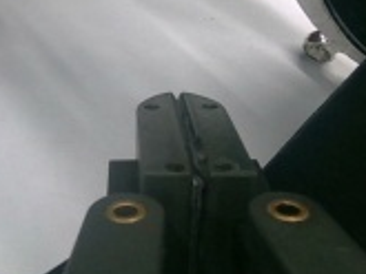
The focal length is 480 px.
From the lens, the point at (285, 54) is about 180 mm away.
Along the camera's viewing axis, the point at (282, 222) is 68 mm out.
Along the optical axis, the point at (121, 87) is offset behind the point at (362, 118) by 70 mm.
